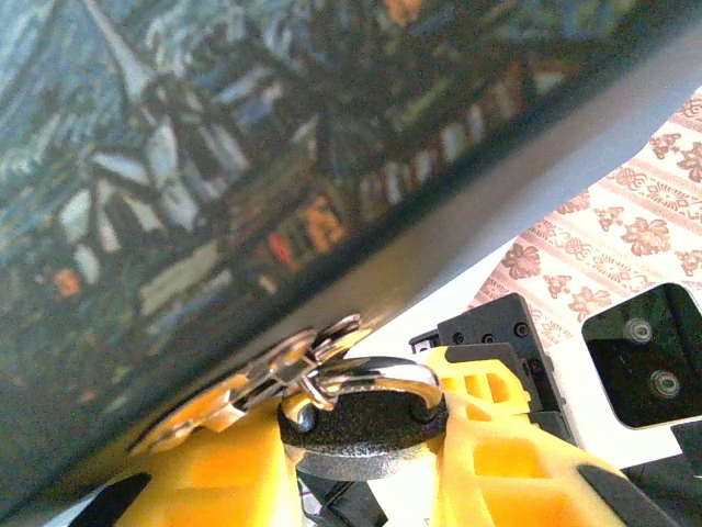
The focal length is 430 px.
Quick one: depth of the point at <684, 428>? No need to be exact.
14cm
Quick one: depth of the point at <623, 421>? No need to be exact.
15cm
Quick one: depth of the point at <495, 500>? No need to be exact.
6cm
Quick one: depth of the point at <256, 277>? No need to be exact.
5cm
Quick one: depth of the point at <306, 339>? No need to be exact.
6cm
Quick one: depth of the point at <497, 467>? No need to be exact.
7cm
